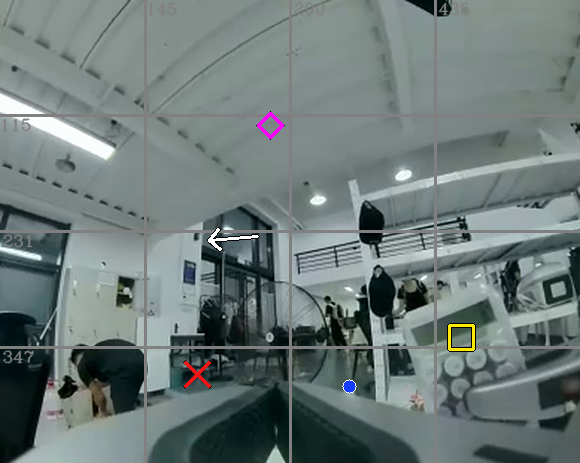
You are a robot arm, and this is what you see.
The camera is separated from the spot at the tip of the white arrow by 5.10 m.
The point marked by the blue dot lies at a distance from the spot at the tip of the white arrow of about 4.23 m.
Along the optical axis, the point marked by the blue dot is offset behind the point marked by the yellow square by 2.08 m.
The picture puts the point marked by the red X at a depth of 3.09 m.
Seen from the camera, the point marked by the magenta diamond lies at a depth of 2.06 m.
